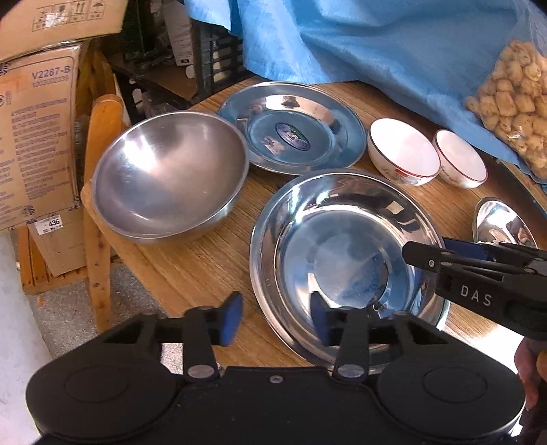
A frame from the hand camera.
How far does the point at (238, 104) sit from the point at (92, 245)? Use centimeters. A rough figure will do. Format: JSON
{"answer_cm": 39}
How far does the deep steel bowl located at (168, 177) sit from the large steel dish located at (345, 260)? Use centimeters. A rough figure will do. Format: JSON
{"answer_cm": 16}
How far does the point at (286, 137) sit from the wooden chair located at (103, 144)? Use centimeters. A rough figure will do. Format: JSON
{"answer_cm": 24}
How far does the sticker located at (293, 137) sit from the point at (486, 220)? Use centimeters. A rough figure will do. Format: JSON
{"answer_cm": 24}
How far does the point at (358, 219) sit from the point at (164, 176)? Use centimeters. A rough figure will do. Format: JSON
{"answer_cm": 17}
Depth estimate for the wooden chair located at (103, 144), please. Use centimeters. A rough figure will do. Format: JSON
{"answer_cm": 27}
